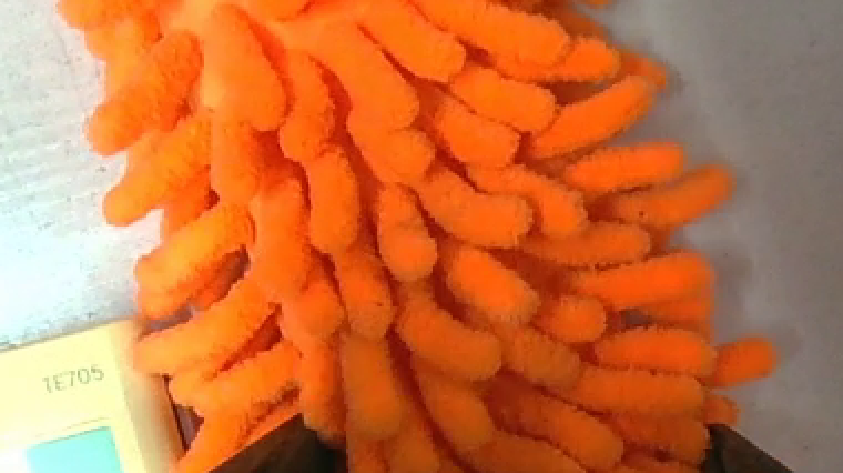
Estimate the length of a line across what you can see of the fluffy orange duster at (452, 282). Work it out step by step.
Real size ~ 10.0 cm
Endpoints: (172, 381), (729, 185)
Apparent size = sqrt((729 - 172)**2 + (381 - 185)**2) = 590 px
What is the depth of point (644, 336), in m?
0.136
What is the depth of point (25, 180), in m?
0.156
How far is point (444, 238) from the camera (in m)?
0.129
